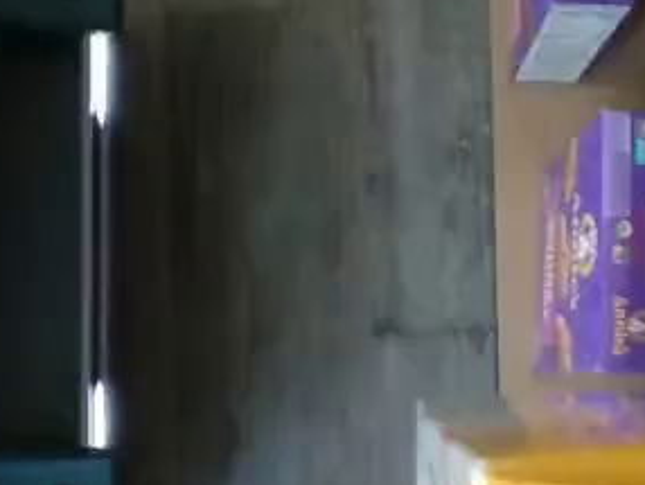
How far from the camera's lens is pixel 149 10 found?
1023mm

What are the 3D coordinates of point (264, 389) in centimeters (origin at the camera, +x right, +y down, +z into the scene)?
(-4.2, 10.7, 99.0)

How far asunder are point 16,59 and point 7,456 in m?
0.19

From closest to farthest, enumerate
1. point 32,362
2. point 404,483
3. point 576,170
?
1. point 32,362
2. point 576,170
3. point 404,483

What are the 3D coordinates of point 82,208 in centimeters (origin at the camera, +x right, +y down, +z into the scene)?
(-11.7, -1.6, 66.5)

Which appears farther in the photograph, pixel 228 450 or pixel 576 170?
pixel 228 450

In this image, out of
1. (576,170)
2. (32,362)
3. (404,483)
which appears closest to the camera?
(32,362)

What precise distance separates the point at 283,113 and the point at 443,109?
0.393ft

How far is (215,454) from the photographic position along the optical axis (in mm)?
985

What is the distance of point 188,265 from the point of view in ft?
3.28

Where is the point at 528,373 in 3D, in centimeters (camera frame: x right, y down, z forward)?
(14.1, 8.9, 92.2)

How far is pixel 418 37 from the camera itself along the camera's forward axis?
1021mm

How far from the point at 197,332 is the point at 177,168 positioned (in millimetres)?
123

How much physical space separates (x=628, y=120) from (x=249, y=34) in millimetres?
380

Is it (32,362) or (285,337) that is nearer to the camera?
(32,362)

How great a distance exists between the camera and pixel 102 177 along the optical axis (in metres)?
0.73

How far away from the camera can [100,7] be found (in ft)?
2.13

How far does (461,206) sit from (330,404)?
6.92 inches

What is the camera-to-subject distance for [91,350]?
66.5cm

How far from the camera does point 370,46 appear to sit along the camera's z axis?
1.02 metres

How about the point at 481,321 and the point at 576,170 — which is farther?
the point at 481,321

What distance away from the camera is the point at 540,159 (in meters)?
0.94

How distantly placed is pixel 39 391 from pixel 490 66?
43.6cm
